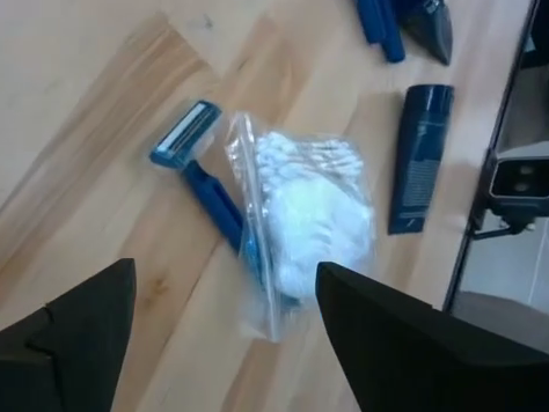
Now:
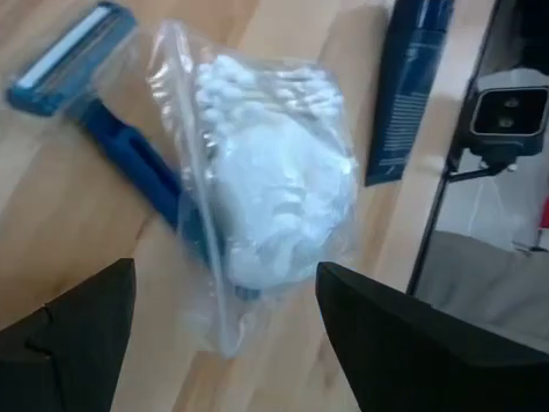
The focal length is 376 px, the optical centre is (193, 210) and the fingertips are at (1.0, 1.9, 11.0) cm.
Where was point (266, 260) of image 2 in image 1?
[302, 274]
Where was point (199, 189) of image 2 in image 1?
[257, 219]
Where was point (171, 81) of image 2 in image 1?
[240, 148]
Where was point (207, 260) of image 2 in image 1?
[261, 273]
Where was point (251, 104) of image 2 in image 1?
[293, 165]
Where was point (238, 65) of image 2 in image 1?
[284, 138]
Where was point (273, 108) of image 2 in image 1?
[309, 168]
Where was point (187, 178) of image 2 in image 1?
[249, 211]
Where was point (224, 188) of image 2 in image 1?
[274, 220]
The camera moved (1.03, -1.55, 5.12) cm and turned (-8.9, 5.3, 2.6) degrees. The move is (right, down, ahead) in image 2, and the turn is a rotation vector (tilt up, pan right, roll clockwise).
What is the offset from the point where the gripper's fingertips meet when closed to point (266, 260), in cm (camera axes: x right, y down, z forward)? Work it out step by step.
Same point in image 1: (302, 274)
Lens distortion: small
Without the rotation = (302, 274) rotated by (8.9, -5.3, -2.6) degrees = (265, 210)
Shift in y = 210 - 260 = -50 px
Pixels from centre = 210 - 210 = 0 px
Depth = (focal length * move down - pixels from centre * move ahead) / shift = (376 * (-1.55) - 0 * 5.12) / (-50) = (-582.8 - 0) / (-50) = -582.8 / (-50) = 11.7 cm
Right of the camera = (x - centre x) * depth / focal length = (266 - 193) * 11.7 / 376 = 2.3 cm
Down from the camera = (y - centre y) * depth / focal length = (260 - 210) * 11.7 / 376 = 1.6 cm
Offset = (right, down, depth) - fingertips = (2.3, 1.6, 11.7) - (1.0, 1.9, 11.0) = (1.3, -0.3, 0.7) cm
If I closed now, would that point be between the fingertips? maybe
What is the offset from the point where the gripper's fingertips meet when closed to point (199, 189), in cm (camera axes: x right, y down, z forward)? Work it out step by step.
Same point in image 1: (257, 219)
Lens distortion: small
Without the rotation = (257, 219) rotated by (8.9, -5.3, -2.6) degrees = (221, 158)
Shift in y = 158 - 189 = -31 px
Pixels from centre = 158 - 210 = -52 px
Depth = (focal length * move down - pixels from centre * move ahead) / shift = (376 * (-1.55) - (-52) * 5.12) / (-31) = (-582.8 - (-266.24)) / (-31) = -316.56 / (-31) = 10.2 cm
Right of the camera = (x - centre x) * depth / focal length = (199 - 193) * 10.2 / 376 = 0.2 cm
Down from the camera = (y - centre y) * depth / focal length = (189 - 210) * 10.2 / 376 = -0.6 cm
Offset = (right, down, depth) - fingertips = (0.2, -0.6, 10.2) - (1.0, 1.9, 11.0) = (-0.8, -2.5, -0.8) cm
If I closed now, would that point be between the fingertips? no
